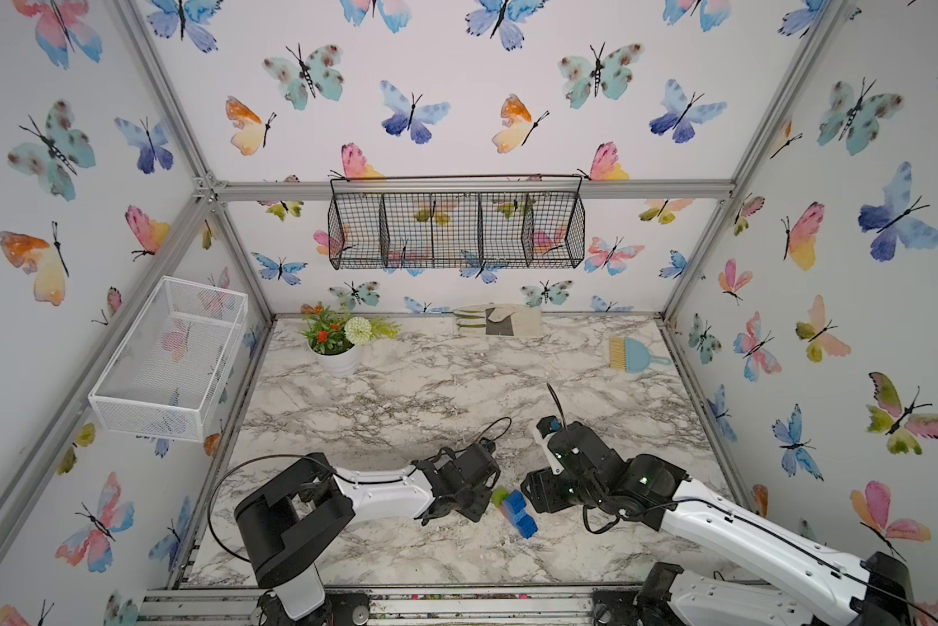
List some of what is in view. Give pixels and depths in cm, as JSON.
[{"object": "white flower pot plant", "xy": [335, 338], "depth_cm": 98.7}, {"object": "black wire basket", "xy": [402, 221], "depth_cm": 99.2}, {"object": "white mesh basket", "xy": [178, 351], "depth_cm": 89.4}]
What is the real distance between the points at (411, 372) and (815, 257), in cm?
86.8
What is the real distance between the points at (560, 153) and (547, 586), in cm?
89.3
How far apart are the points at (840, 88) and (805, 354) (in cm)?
45.9
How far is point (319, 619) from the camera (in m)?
0.65
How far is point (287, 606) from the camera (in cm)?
59.7
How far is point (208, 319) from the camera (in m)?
0.83
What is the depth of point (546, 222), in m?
1.00
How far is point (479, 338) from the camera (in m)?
1.19
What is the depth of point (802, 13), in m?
0.73
